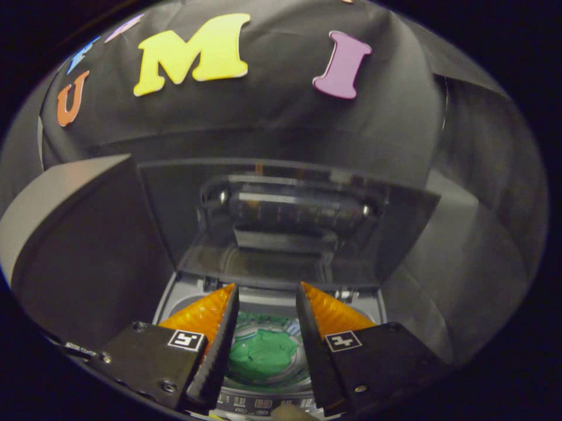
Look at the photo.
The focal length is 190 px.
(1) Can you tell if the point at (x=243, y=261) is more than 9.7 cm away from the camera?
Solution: yes
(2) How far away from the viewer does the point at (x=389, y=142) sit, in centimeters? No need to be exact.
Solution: 45 cm
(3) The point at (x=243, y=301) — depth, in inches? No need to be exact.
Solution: 10 in
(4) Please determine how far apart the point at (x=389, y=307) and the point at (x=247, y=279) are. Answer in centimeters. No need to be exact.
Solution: 70 cm
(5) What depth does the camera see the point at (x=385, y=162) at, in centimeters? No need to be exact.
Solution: 49 cm
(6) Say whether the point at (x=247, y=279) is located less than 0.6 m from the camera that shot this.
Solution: yes
